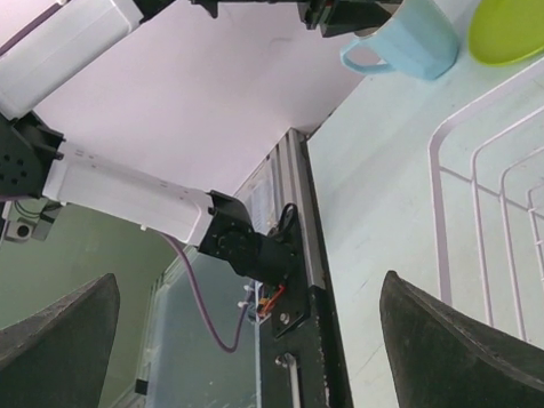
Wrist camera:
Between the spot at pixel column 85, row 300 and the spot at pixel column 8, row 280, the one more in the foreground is the spot at pixel column 85, row 300.
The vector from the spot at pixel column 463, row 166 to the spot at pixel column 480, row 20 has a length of 18 cm.
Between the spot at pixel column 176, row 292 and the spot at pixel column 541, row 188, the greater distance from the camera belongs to the spot at pixel column 176, row 292.
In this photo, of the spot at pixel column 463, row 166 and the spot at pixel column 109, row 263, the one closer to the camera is the spot at pixel column 463, row 166.
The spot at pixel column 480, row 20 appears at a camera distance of 56 cm.
